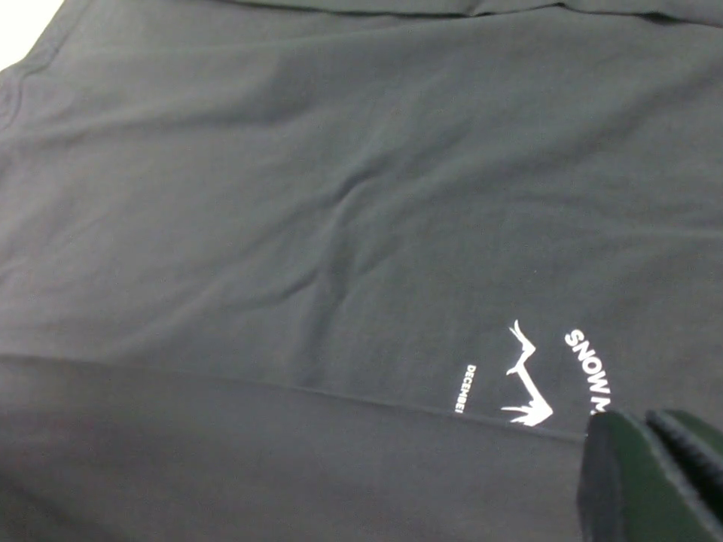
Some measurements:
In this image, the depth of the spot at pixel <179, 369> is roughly 0.401 metres.
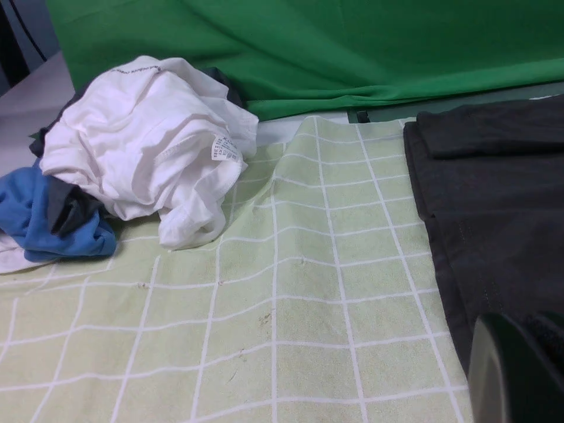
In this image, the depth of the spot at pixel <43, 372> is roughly 0.339 metres.
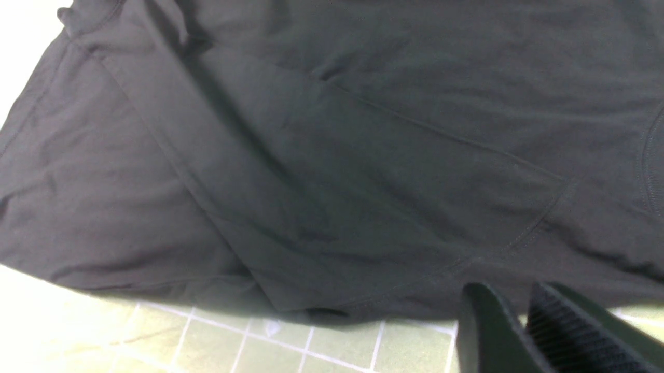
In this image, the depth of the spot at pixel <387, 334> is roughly 0.328 metres.
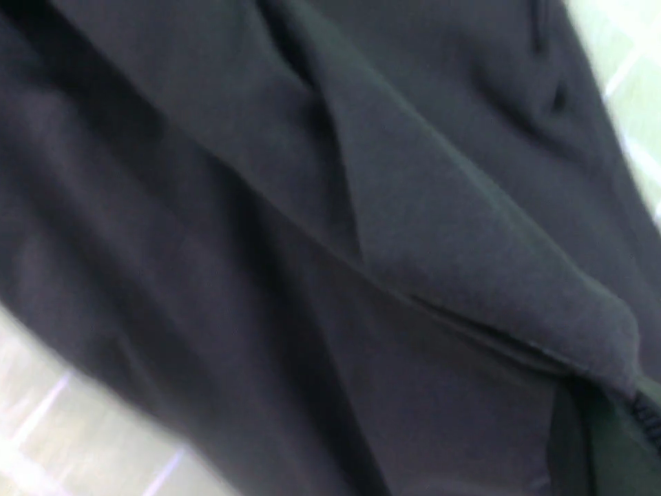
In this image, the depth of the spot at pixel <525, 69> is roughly 0.251 metres.
